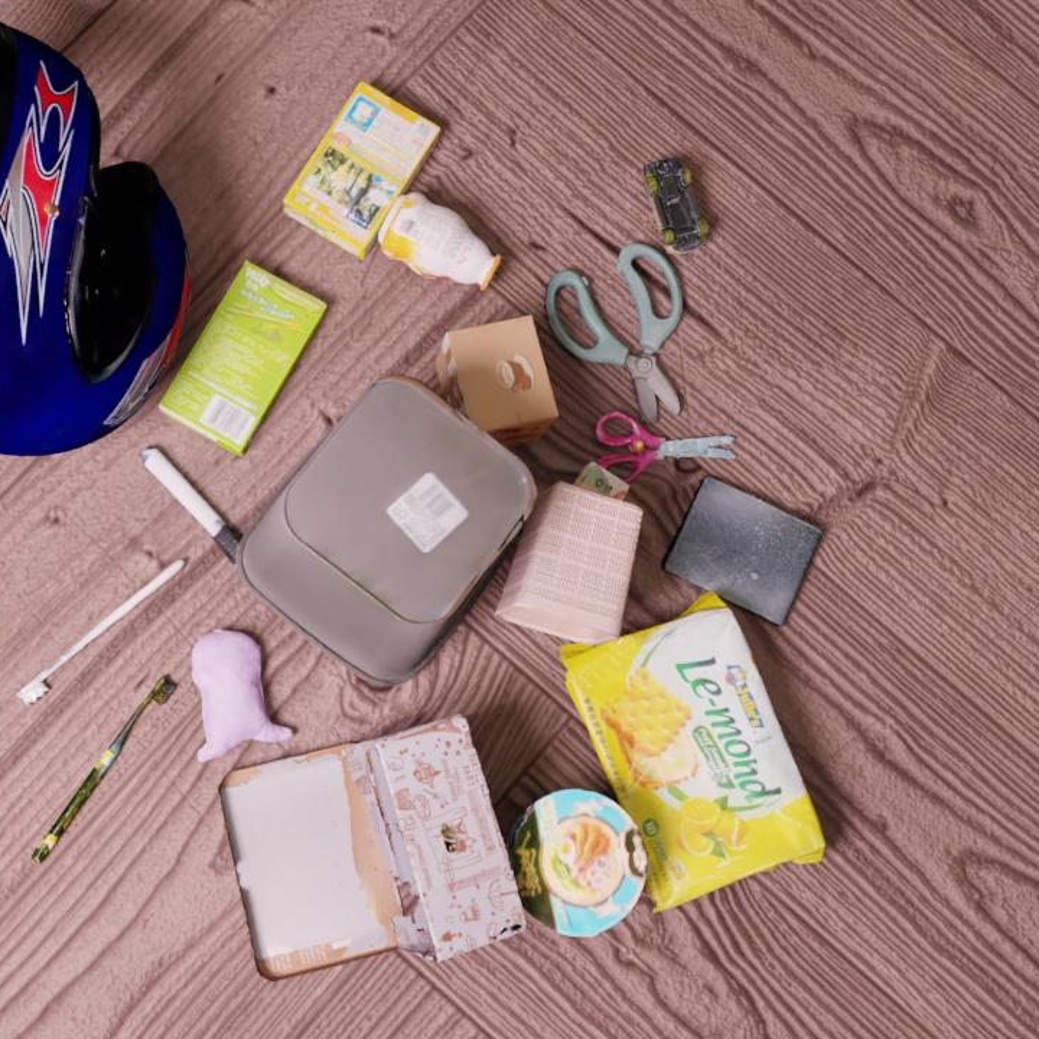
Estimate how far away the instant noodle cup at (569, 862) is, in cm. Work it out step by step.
Opposite edges: (577, 788), (577, 936)
Physical size: about 12.1 cm
Size in pixels = 936 - 788 = 148 px
Focal length: about 1320 px
Distance = focal length * physical size / size in pixels = 1320 * 12.1 / 148 = 107.9 cm
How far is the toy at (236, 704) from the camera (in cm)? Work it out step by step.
Opposite edges: (216, 629), (216, 759)
Physical size: about 11.1 cm
Size in pixels = 759 - 629 = 130 px
Distance = focal length * physical size / size in pixels = 1320 * 11.1 / 130 = 112.7 cm
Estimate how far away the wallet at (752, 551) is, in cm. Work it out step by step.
Opposite edges: (682, 520), (804, 578)
Physical size: about 12.0 cm
Size in pixels = sqrt((804 - 682)^2 + (578 - 520)^2) = 135 px
Distance = focal length * physical size / size in pixels = 1320 * 12.0 / 135 = 117.3 cm
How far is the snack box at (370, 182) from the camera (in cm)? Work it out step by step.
Opposite edges: (401, 102), (319, 234)
Physical size: about 14.2 cm
Size in pixels = sqrt((401 - 319)^2 + (234 - 102)^2) = 155 px
Distance = focal length * physical size / size in pixels = 1320 * 14.2 / 155 = 120.9 cm
